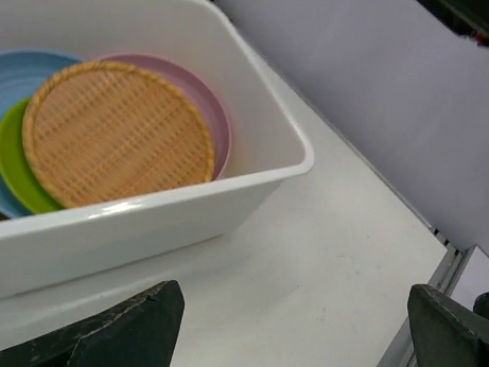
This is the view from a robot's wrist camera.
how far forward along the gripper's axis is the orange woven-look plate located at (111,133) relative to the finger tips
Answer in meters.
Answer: The approach-axis offset between the TCP and the orange woven-look plate located at (111,133) is 0.268 meters.
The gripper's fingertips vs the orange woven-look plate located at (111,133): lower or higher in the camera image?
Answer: In the camera image, the gripper's fingertips appear lower than the orange woven-look plate located at (111,133).
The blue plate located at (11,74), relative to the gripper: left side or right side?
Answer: The blue plate located at (11,74) lies to the gripper's left.
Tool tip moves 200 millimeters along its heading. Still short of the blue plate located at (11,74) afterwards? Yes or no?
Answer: yes
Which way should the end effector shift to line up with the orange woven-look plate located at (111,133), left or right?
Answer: Horizontally, the orange woven-look plate located at (111,133) is offset from the gripper to the left.
